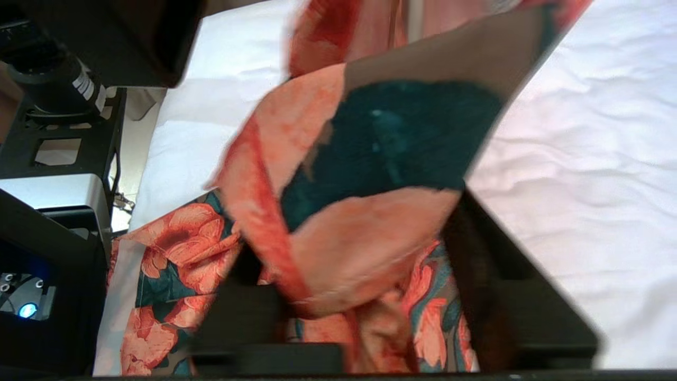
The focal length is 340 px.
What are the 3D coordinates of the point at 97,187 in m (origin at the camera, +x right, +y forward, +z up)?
(-0.352, 0.489, 0.008)

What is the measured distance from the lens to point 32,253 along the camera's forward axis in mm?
355

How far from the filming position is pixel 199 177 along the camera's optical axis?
466 mm

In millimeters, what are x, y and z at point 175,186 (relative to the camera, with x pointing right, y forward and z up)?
(-227, 469, 9)

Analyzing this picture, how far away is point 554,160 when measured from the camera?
38.7 cm

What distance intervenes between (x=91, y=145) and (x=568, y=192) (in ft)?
2.16

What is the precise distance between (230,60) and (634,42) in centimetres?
58.5

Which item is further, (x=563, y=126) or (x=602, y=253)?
(x=563, y=126)

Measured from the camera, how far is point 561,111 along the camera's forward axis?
414mm

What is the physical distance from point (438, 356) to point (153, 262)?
33.6 centimetres

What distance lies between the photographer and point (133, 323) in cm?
37.5

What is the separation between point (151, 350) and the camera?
0.35 metres

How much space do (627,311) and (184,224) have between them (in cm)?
45.5

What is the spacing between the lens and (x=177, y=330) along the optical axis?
0.36m

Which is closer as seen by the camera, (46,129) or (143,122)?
(46,129)

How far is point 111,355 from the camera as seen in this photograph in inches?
14.65

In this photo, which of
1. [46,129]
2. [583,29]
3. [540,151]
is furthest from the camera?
[46,129]
